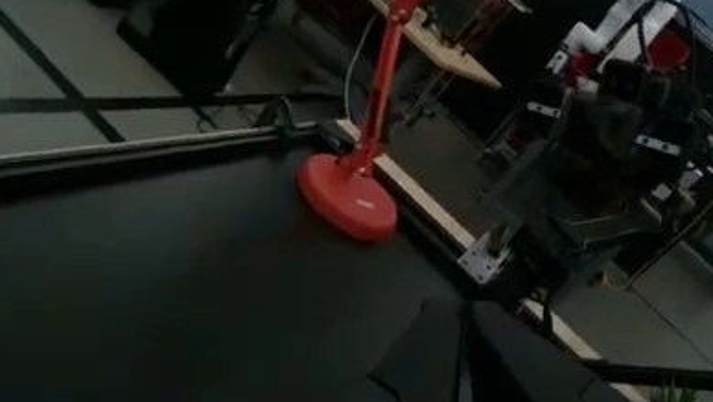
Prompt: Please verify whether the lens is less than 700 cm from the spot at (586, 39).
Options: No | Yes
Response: Yes

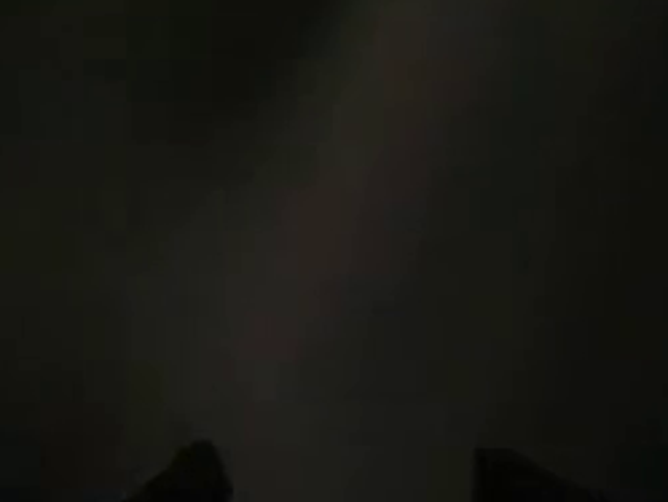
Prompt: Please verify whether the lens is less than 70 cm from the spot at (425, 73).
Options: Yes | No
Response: Yes

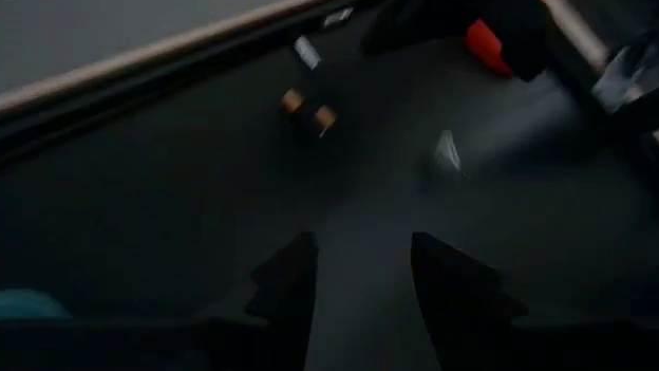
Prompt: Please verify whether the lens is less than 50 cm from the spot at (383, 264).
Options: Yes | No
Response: Yes

